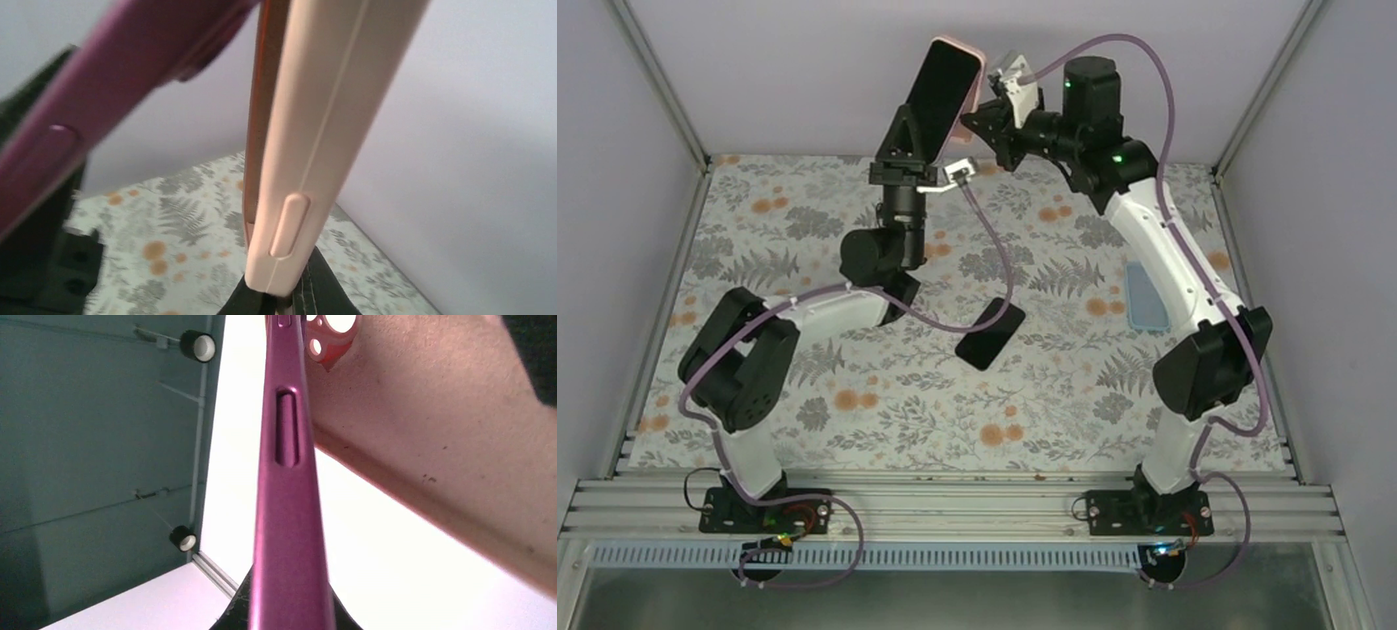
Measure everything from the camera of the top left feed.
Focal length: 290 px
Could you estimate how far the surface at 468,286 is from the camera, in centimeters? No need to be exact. 41 cm
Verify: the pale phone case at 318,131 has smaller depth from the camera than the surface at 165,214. Yes
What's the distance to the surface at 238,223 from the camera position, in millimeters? 596 mm
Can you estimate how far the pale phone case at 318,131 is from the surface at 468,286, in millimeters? 496 mm
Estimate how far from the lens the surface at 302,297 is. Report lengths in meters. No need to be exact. 0.06 m
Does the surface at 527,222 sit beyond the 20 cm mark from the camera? Yes
